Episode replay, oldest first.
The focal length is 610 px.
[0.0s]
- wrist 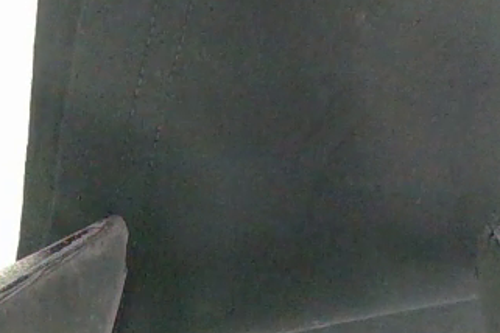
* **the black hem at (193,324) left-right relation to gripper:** left
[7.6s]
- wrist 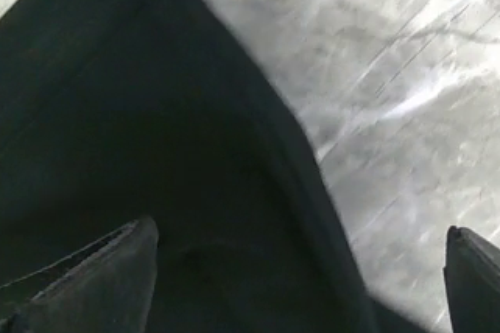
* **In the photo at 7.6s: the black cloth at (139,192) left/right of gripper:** left
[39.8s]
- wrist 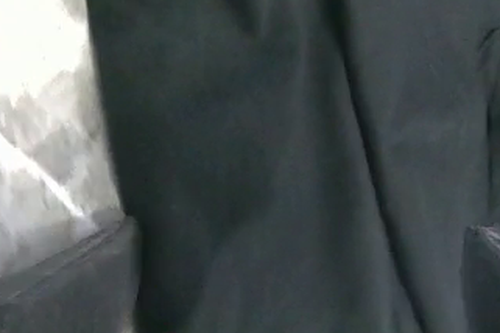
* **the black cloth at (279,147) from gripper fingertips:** 46 millimeters
